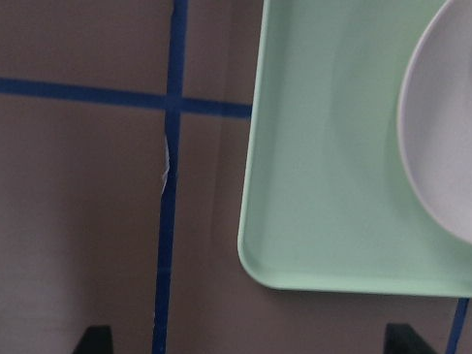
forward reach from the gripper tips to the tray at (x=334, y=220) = 16.9 cm
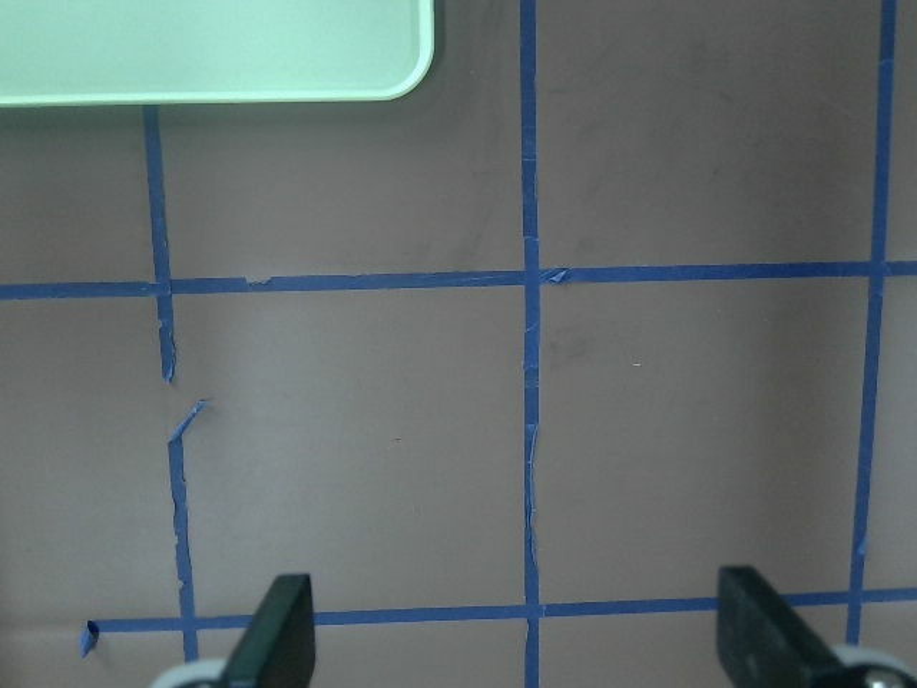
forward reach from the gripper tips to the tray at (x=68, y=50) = 27.2 cm
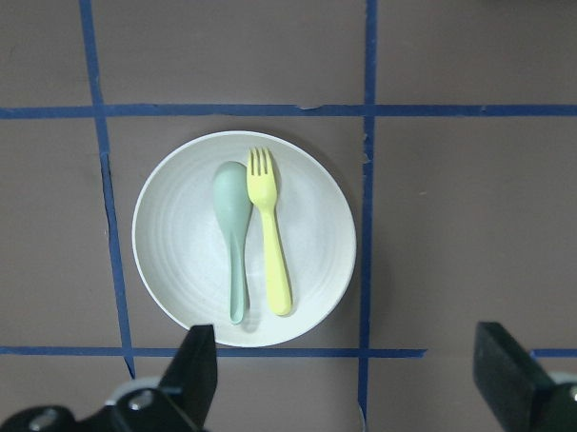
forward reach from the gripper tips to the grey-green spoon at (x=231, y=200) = 23.4 cm
